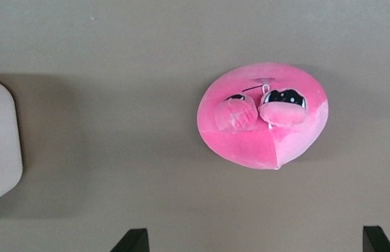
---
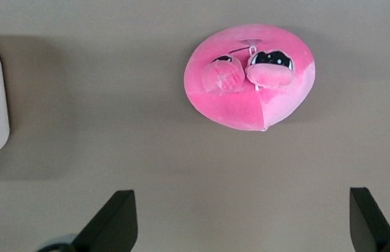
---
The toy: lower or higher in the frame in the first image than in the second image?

Lower.

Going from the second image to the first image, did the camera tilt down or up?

Up.

